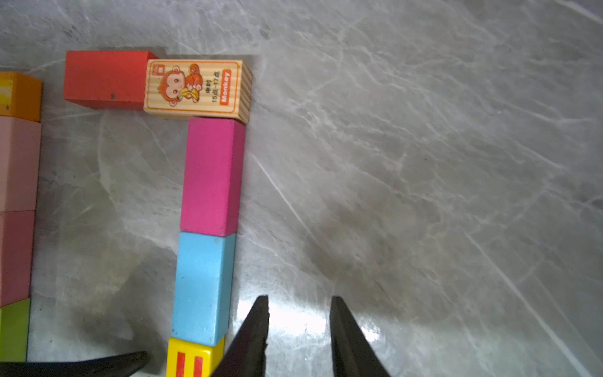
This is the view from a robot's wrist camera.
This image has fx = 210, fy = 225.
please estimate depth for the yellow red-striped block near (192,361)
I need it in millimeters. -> 121 mm
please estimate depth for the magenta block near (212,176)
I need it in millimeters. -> 118 mm
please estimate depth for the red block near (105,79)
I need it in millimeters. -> 131 mm
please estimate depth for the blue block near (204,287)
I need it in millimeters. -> 120 mm
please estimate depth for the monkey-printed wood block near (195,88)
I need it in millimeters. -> 121 mm
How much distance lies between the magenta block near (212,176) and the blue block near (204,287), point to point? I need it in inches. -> 2.3 in
